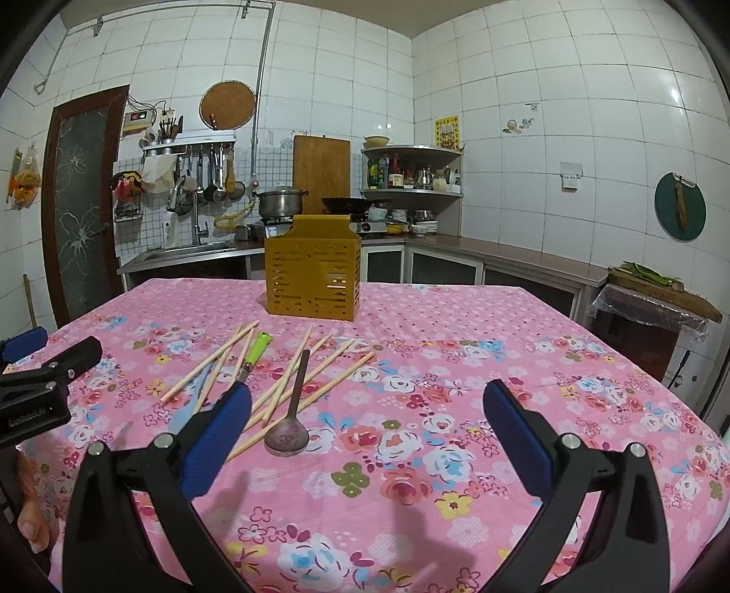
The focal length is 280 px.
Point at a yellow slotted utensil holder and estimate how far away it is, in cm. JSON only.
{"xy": [313, 277], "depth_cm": 44.1}
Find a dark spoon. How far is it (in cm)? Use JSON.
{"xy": [288, 435], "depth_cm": 20.2}
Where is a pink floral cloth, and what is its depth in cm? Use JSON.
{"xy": [456, 365], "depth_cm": 32.7}
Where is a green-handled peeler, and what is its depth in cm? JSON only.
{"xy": [256, 349], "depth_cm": 33.0}
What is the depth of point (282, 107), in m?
1.501
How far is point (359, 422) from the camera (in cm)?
23.3
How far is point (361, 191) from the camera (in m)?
2.018
